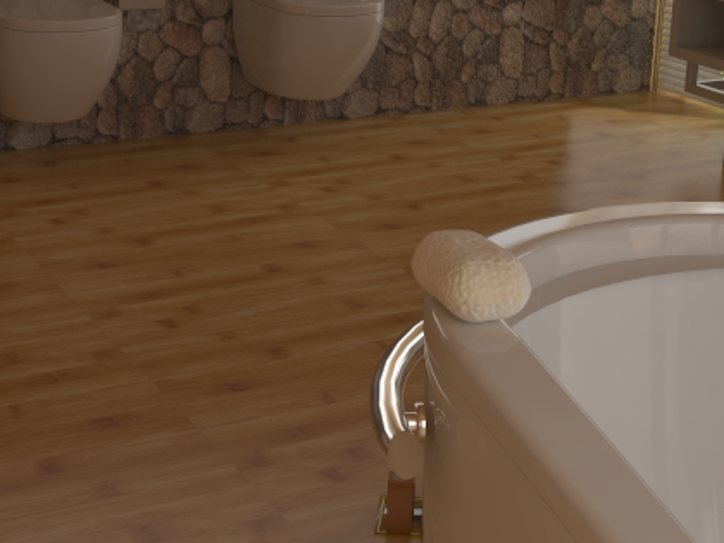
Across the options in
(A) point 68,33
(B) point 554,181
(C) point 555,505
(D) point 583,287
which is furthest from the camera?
(B) point 554,181

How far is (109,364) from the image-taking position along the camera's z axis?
3.31 m

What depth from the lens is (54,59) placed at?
4345 millimetres

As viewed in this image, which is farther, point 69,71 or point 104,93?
point 104,93

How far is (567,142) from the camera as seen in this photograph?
17.2ft

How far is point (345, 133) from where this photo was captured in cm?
526

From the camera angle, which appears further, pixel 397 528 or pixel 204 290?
pixel 204 290

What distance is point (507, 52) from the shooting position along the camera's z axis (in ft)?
18.6

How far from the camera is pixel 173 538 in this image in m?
2.62

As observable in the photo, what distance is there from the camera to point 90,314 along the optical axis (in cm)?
358

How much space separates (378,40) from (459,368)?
3.39 metres

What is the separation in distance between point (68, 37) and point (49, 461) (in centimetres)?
178

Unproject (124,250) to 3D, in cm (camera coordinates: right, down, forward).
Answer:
(-62, -6, 401)

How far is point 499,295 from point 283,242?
8.17 ft

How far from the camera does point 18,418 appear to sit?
305 cm

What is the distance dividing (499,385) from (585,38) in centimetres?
440

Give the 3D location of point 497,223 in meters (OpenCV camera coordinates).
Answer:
(0.39, -0.14, 4.34)

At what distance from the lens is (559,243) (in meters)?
1.99

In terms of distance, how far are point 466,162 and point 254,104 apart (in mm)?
793

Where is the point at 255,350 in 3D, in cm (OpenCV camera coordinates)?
(-23, 17, 340)

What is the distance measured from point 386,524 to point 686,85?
2940 millimetres

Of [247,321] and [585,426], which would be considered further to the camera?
[247,321]

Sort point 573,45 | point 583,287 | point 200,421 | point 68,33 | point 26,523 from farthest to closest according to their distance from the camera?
point 573,45 → point 68,33 → point 200,421 → point 26,523 → point 583,287
